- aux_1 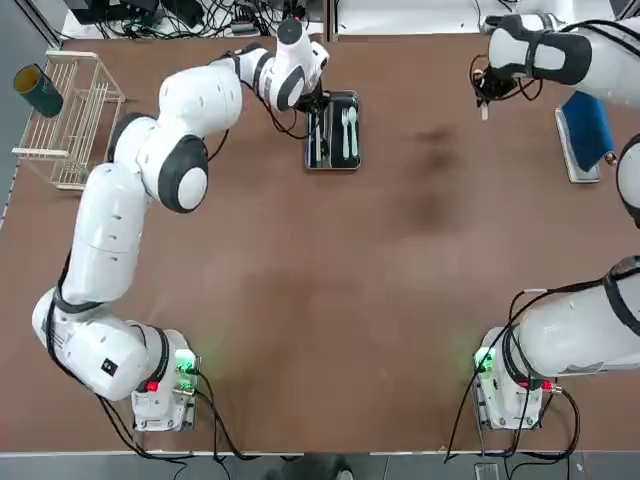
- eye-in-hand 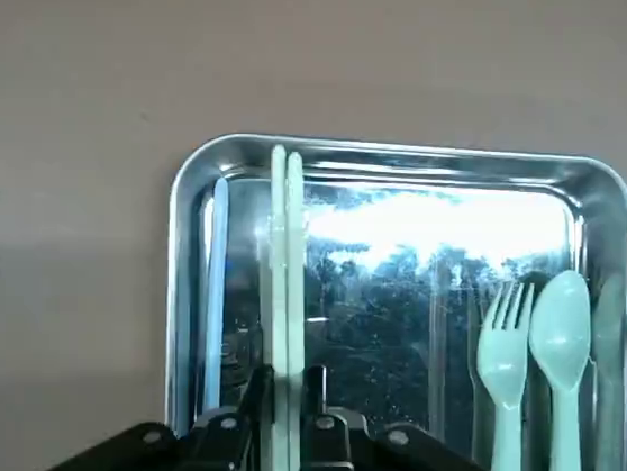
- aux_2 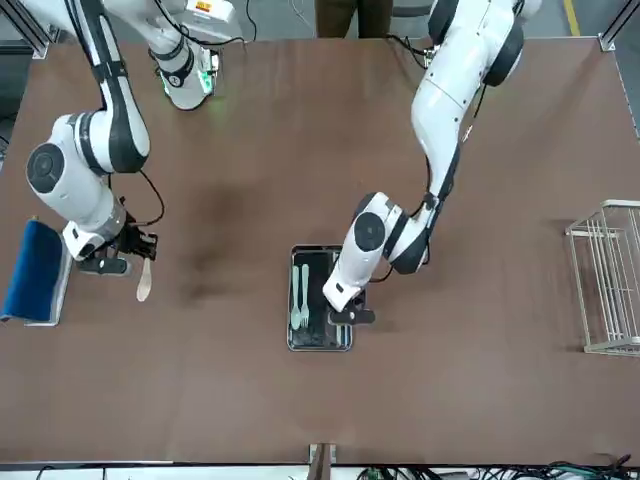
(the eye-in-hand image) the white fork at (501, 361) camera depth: 8 inches
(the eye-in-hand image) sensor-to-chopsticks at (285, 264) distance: 6 inches
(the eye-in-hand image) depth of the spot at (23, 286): 7 inches
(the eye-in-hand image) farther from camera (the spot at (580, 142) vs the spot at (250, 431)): the spot at (580, 142)
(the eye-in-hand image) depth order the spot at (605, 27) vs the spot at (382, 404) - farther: the spot at (605, 27)
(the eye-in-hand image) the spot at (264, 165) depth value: 8 inches
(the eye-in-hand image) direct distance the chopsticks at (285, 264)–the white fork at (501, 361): 5 inches
